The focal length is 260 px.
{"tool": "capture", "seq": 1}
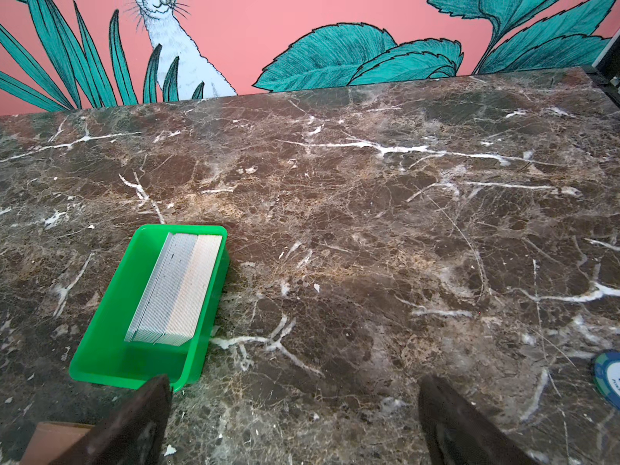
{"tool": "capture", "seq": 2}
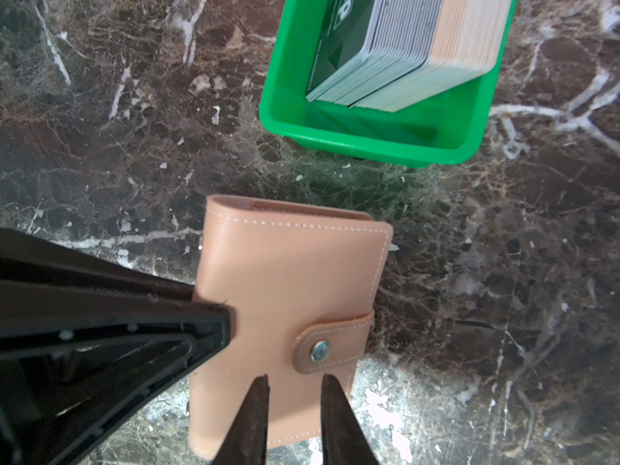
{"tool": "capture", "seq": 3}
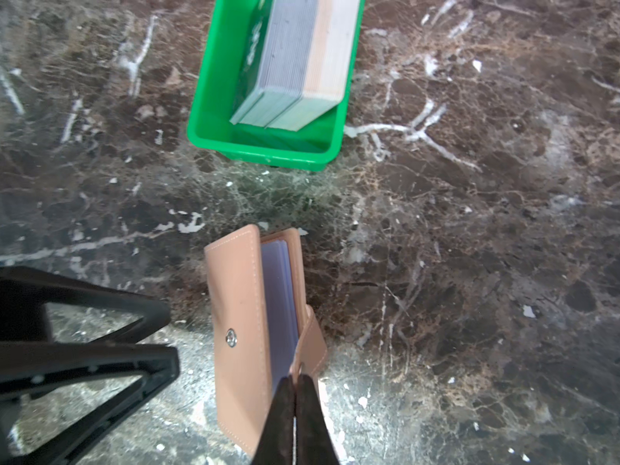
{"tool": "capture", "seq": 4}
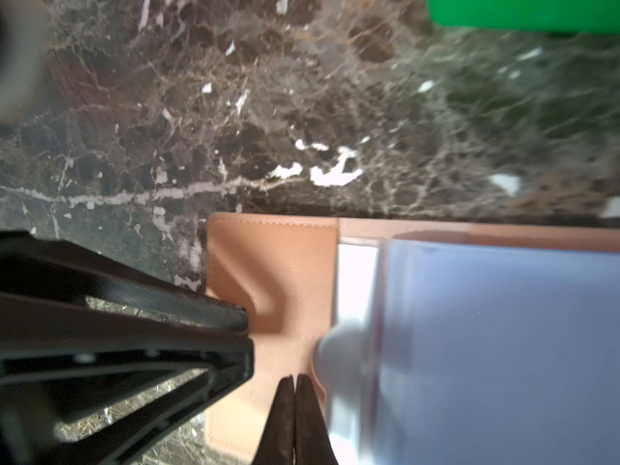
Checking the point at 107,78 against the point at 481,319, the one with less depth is the point at 481,319.
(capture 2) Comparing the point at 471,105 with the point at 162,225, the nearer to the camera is the point at 471,105.
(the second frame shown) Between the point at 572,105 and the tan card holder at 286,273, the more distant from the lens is the point at 572,105.
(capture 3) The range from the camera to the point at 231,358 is 0.14m.
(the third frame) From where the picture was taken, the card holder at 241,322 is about 0.13m away.
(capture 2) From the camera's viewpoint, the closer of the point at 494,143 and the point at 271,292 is the point at 271,292.
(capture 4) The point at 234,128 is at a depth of 0.12m.
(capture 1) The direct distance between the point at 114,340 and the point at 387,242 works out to 0.26m.
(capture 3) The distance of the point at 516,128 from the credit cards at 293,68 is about 0.15m.
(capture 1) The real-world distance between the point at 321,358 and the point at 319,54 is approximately 0.42m.
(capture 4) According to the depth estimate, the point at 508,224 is 0.09m from the camera.
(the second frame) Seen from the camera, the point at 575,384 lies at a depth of 0.13m.
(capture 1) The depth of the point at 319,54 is 0.43m.
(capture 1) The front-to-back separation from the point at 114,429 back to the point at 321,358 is 0.15m.
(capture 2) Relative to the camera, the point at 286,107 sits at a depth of 0.14m.
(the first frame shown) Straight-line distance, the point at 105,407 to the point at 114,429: 0.20m.
